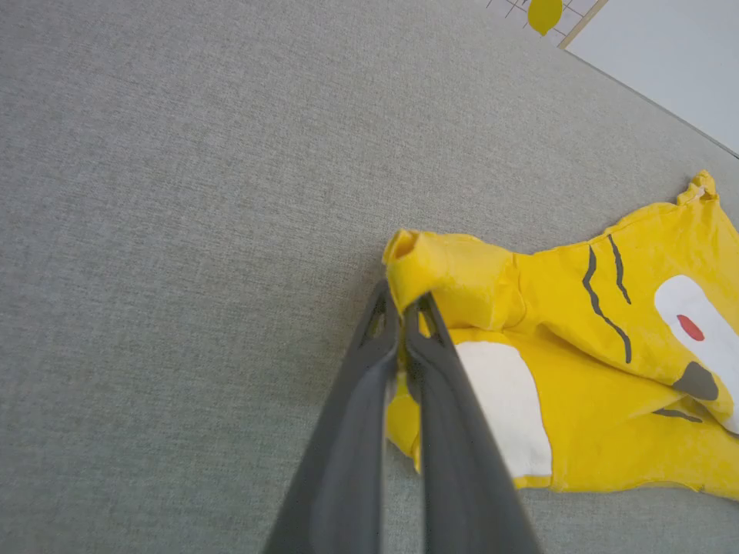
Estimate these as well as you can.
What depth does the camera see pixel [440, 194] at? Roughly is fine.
22 centimeters

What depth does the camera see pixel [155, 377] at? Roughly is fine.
15 centimeters

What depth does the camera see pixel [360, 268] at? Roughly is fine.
19 centimeters

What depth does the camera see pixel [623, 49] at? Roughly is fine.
101 centimeters

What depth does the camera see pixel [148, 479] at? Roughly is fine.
14 centimeters

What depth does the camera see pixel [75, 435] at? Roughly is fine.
13 centimeters

